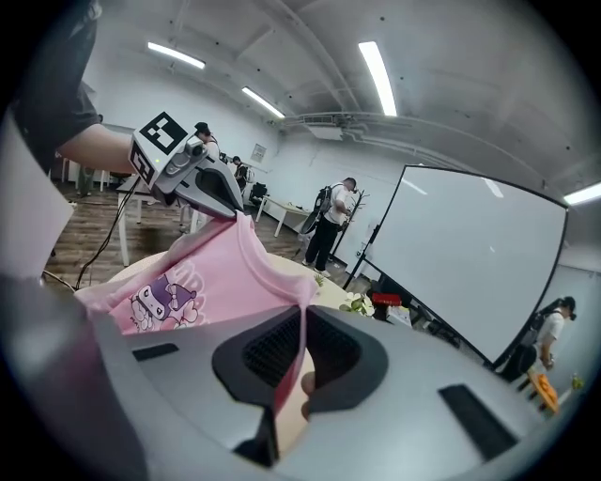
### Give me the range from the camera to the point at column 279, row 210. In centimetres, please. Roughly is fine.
468 centimetres.

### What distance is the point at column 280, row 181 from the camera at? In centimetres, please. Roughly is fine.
461 centimetres.

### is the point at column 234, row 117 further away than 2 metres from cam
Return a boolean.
True

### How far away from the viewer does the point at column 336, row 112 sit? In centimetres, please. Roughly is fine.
225 centimetres.

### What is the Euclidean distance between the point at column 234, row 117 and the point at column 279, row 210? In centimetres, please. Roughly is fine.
326 centimetres.

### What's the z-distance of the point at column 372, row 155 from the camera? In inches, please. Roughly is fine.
113 inches.

